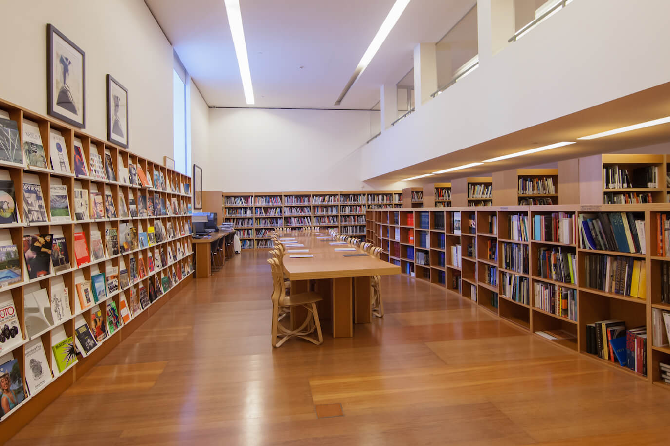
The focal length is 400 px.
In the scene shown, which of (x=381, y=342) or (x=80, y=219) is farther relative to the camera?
(x=381, y=342)

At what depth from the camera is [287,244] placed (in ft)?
21.2

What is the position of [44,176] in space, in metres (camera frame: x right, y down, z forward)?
(-2.02, -0.33, 2.77)

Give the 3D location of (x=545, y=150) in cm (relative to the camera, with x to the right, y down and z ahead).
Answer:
(323, -113, 618)

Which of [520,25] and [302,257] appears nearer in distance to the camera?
[302,257]

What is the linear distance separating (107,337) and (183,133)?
6210 millimetres

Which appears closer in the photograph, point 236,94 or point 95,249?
point 95,249

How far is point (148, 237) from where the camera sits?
16.3 ft

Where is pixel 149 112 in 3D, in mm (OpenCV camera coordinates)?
(-2756, -1648, 5888)

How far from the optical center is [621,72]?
10.6 feet

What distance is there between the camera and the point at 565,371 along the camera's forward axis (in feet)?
10.6

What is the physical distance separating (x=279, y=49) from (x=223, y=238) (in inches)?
180

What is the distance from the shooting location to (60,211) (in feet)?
9.62

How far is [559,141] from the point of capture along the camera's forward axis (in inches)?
212

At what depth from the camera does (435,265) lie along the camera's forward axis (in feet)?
22.0

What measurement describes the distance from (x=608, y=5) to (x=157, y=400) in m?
4.67

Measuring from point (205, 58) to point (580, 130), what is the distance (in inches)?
275

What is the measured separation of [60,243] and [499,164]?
7.44 m

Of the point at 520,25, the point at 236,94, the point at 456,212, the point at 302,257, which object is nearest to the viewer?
the point at 302,257

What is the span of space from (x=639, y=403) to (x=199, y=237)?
6.81 meters

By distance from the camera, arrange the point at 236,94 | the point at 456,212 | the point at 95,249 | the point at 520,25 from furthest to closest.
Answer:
1. the point at 236,94
2. the point at 520,25
3. the point at 456,212
4. the point at 95,249

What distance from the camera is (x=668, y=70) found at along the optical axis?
2.85 metres

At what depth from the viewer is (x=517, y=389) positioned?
2914 mm
